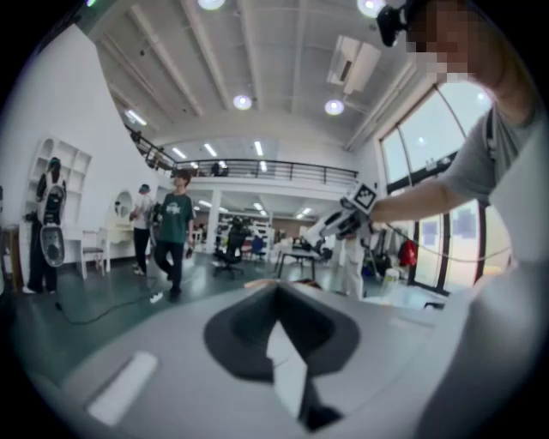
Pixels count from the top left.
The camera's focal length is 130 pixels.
the point at column 260, row 182 z distance from camera	4.2 m
estimated 3D distance, the point at column 335, row 164 to the point at column 202, row 112	6.5 m
the point at column 202, row 112 range from camera	4.6 m
the point at column 320, row 154 camera distance	4.6 m
